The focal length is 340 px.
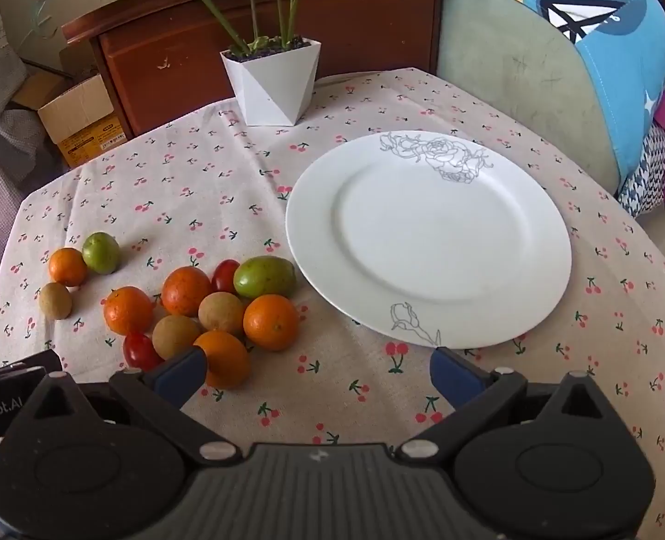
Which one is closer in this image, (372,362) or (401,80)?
(372,362)

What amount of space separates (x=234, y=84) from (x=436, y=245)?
263 mm

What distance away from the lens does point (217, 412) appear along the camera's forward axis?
0.162 m

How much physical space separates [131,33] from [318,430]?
397mm

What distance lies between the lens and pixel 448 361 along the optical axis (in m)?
0.112

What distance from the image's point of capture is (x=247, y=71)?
10.61 inches

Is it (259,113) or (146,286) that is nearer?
(146,286)

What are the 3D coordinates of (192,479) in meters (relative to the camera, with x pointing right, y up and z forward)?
(-0.023, -0.035, 0.047)

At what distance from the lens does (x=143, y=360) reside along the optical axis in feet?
0.541

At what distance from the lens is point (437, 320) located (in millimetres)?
178

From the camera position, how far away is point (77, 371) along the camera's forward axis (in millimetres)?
169

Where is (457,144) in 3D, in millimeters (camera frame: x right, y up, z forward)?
(110, 109, 273)

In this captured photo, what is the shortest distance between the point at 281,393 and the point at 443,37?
51.8 cm

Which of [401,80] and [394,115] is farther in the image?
[401,80]

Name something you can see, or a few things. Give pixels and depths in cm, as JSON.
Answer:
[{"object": "cushioned seat", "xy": [554, 65], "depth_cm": 27.4}, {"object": "white faceted planter", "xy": [272, 83], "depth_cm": 29.1}, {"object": "white plate", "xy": [429, 240], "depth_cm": 22.2}, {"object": "green fruit", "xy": [264, 277], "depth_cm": 18.7}]

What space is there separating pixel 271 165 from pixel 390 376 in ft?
0.667

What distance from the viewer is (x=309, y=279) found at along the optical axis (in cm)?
19.4

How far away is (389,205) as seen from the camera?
24.3cm
